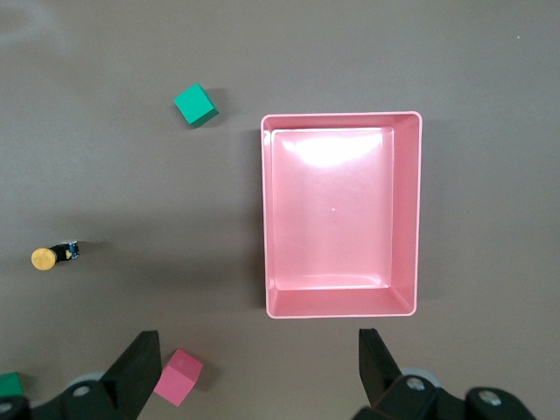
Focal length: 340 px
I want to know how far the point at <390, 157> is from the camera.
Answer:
~0.606 m
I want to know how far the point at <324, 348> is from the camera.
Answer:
~0.660 m
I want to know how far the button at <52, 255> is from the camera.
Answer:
~0.557 m
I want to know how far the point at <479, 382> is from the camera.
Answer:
~0.664 m
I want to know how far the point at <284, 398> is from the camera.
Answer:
~0.676 m
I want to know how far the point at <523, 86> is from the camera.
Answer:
~0.587 m
